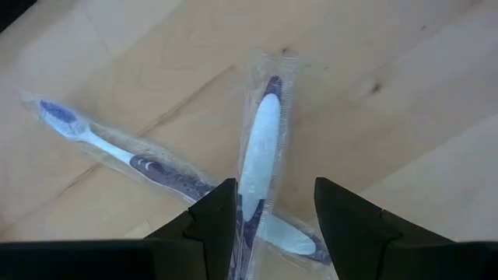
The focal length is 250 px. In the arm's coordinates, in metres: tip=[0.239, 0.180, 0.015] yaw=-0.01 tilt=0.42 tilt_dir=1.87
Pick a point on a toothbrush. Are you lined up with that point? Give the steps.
Toothbrush: pixel (282, 233)
Going straight down, the gripper lands at: (275, 183)
Gap right in the picture ~ 0.003 m
Gap up in the picture ~ -0.025 m
Picture right, in the arm's axes = (cos(yaw), sin(yaw)) = (cos(-0.01), sin(-0.01)) = (1.000, -0.010)
Picture up, in the arm's axes = (-sin(yaw), cos(yaw)) = (0.010, 1.000)
Move = gap right * picture right + gap up * picture up = 0.003 * (1.000, -0.010) + (-0.025) * (0.010, 1.000) = (0.003, -0.025) m
Target = tip + move = (0.239, 0.180) + (0.003, -0.025) = (0.242, 0.155) m
Distance to move = sqrt(0.003**2 + (-0.025)**2) = 0.025 m
Lined up (within 0.02 m)? 0.025 >= 0.02, so no
